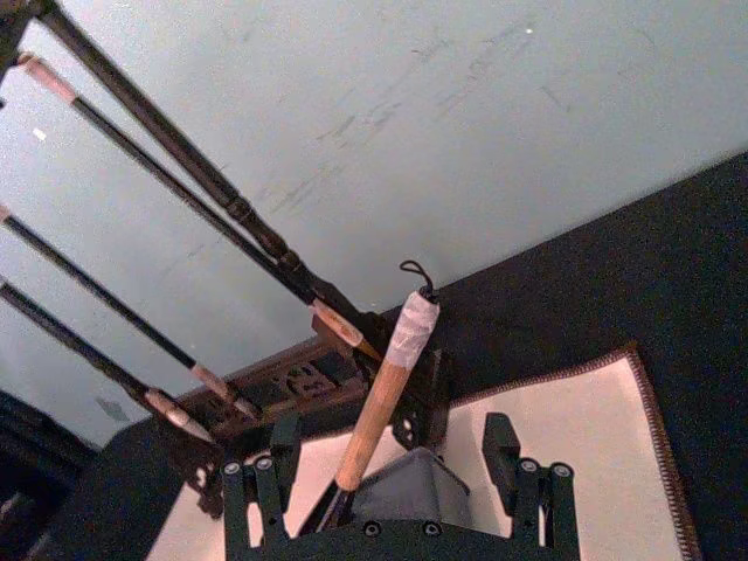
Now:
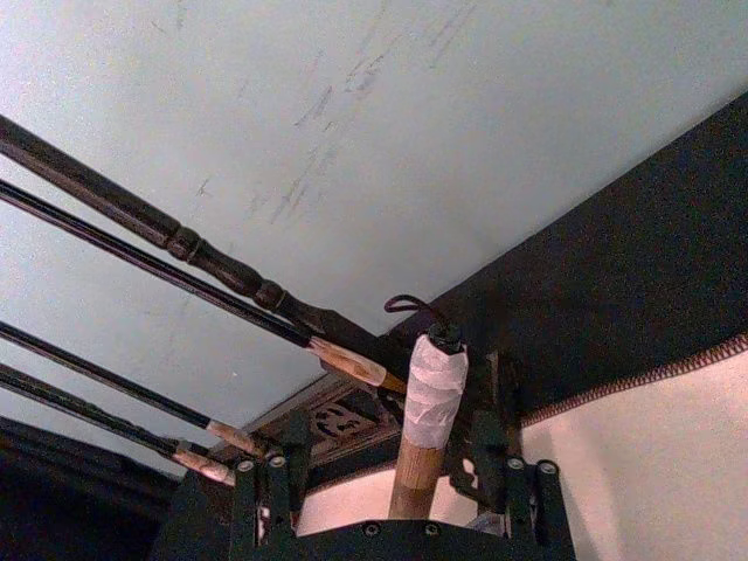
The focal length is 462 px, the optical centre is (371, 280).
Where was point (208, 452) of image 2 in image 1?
[173, 400]
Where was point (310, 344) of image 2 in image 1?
[313, 303]
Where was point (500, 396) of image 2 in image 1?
[438, 381]
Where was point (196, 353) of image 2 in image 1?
[162, 319]
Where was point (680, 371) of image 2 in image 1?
[569, 374]
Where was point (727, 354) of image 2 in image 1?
[603, 364]
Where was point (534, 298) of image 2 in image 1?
[476, 316]
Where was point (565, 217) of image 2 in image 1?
[510, 259]
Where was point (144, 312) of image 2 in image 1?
[124, 270]
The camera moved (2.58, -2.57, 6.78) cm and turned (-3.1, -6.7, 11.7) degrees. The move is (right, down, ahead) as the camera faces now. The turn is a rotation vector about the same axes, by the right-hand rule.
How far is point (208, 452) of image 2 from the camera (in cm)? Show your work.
Same point in image 1: (173, 400)
Lens distortion: small
With the camera's turn undone = (173, 400) rotated by (3.1, 6.7, -11.7) degrees = (260, 400)
Shift in x = 260 - 208 = 52 px
Pixels from centre = 260 - 371 = -111 px
Depth = (focal length * move right - pixels from centre * move ahead) / shift = (462 * 2.58 - (-111) * 6.78) / 52 = (1191.96 - (-752.58)) / 52 = 1944.54 / 52 = 37.4 cm
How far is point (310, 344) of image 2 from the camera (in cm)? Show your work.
Same point in image 1: (313, 303)
Lens distortion: small
With the camera's turn undone = (313, 303) rotated by (3.1, 6.7, -11.7) degrees = (370, 284)
Shift in x = 370 - 310 = 60 px
Pixels from centre = 370 - 371 = -1 px
Depth = (focal length * move right - pixels from centre * move ahead) / shift = (462 * 2.58 - (-1) * 6.78) / 60 = (1191.96 - (-6.78)) / 60 = 1198.74 / 60 = 20.0 cm
